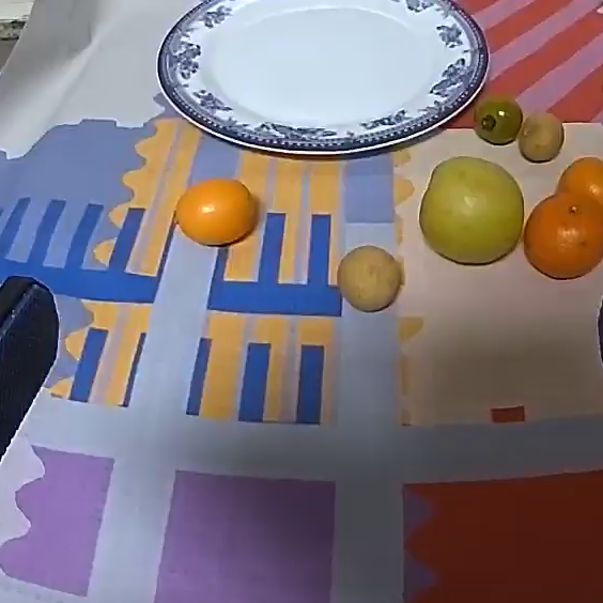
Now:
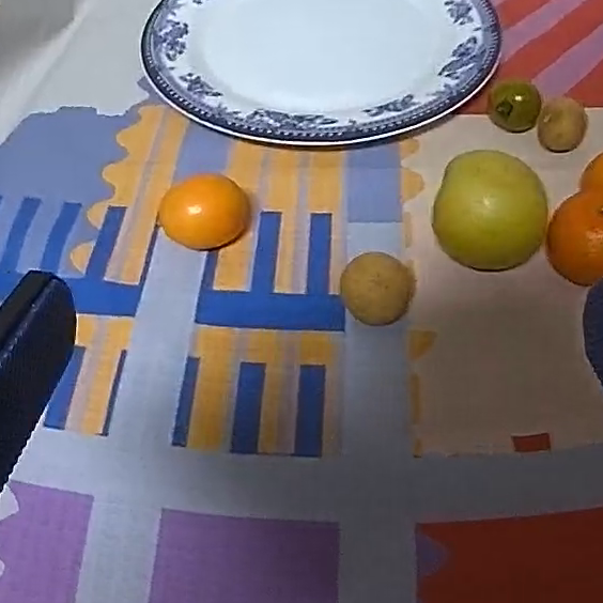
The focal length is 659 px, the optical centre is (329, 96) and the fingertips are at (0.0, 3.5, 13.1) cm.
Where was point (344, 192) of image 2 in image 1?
[342, 196]
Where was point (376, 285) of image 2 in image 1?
[369, 277]
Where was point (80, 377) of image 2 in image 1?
[103, 356]
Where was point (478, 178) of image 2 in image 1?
[461, 181]
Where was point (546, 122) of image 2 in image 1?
[526, 134]
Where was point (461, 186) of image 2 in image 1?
[445, 189]
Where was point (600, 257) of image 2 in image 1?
[570, 251]
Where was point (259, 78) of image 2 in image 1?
[265, 95]
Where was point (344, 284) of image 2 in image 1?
[341, 276]
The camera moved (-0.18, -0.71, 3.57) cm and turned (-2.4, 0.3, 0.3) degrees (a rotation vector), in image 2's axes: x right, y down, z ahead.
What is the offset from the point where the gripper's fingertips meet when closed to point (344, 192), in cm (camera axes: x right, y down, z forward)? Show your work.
In image 1: (342, 196)
Lens distortion: small
Corrected for the turn = (342, 196) rotated by (2.4, -0.3, -0.3) degrees = (339, 168)
Shift in y = 168 - 192 = -24 px
Pixels from centre = 168 - 96 = 72 px
Depth = (focal length * move down - pixels from centre * move ahead) / shift = (659 * (-0.71) - 72 * 3.57) / (-24) = (-467.89 - 257.04) / (-24) = -724.93 / (-24) = 30.2 cm
Right of the camera = (x - centre x) * depth / focal length = (344 - 329) * 30.2 / 659 = 0.7 cm
Down from the camera = (y - centre y) * depth / focal length = (192 - 96) * 30.2 / 659 = 4.4 cm
From the fingertips = (right, down, depth) - fingertips = (0.7, 4.4, 30.2) - (0.0, 3.5, 13.1) = (0.7, 0.9, 17.1) cm
Between the fingers? no
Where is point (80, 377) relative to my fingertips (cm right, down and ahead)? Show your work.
In image 1: (103, 356)
Lens distortion: too large to triangulate
Estimated depth: about 23.3 cm
Right of the camera: about -9.9 cm
Down from the camera: about 11.3 cm
From the fingertips = (right, down, depth) - fingertips = (-9.9, 11.3, 23.3) - (0.0, 3.5, 13.1) = (-9.9, 7.8, 10.2) cm
Between the fingers? no
